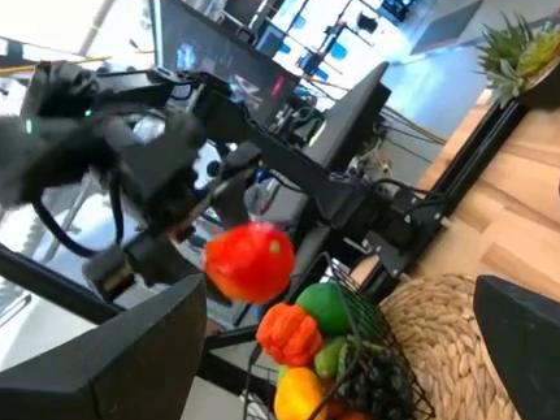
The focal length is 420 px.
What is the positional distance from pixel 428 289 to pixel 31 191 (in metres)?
0.472

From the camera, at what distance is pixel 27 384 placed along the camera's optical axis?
0.057m

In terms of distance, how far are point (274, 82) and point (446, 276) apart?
2.187ft

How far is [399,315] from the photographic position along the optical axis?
595 mm

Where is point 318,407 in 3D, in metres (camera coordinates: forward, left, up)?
(0.387, -0.037, -0.185)

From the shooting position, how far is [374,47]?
5110 millimetres

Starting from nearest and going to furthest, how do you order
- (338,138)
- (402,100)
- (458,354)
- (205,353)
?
(458,354) < (205,353) < (338,138) < (402,100)

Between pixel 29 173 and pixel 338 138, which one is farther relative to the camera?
pixel 338 138

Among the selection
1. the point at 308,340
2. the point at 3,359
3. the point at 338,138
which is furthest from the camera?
the point at 3,359

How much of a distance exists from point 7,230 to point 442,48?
15.485ft

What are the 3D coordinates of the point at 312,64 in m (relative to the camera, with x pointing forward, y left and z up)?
(4.964, -0.390, 1.707)

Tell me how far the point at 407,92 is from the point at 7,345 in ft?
16.481

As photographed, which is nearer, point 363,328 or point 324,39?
point 363,328

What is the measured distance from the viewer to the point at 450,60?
3648mm

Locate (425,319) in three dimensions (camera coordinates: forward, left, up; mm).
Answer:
(532, -189, -142)

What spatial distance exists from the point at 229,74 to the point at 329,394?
2.847 ft

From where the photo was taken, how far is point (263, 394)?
711mm

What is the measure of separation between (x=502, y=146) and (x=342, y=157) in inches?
16.96

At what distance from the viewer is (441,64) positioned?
379.3 cm

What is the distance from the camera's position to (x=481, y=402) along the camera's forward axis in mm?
380

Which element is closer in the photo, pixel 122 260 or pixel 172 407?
pixel 172 407

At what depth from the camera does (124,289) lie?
341 mm

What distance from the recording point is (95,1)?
3566 mm
